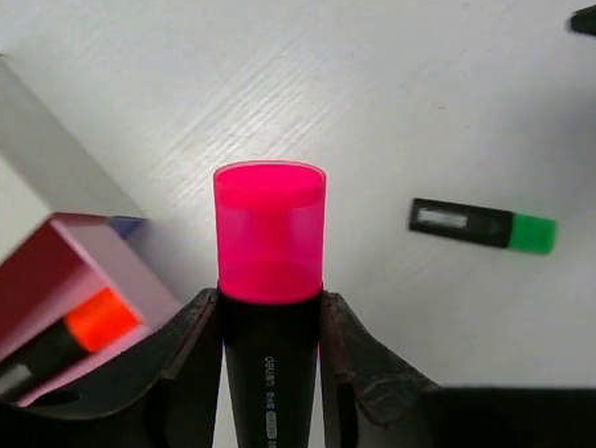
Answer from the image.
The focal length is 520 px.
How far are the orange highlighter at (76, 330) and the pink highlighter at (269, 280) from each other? 198 millimetres
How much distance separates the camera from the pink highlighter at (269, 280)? 130 millimetres
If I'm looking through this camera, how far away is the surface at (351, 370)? 86 millimetres
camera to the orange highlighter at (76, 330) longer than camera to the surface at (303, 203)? Yes
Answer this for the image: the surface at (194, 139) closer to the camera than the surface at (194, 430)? No
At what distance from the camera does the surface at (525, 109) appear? 391 millimetres
